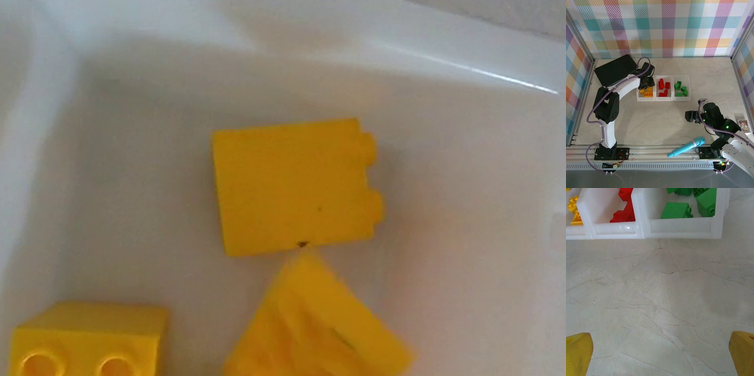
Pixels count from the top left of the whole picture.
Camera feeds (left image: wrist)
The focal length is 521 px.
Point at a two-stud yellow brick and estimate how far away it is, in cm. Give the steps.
Position in the image: (83, 359)
Edge pixels: (8, 375), (166, 322)
Span in the image = √((166 - 8)² + (375 - 322)²) = 167 px
True span ≈ 3.7 cm
Distance = focal length × true span / span in the image = 521 × 3.7 / 167 = 11.5 cm
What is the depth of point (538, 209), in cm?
9.8
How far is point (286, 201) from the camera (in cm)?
13.2
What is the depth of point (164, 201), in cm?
15.7
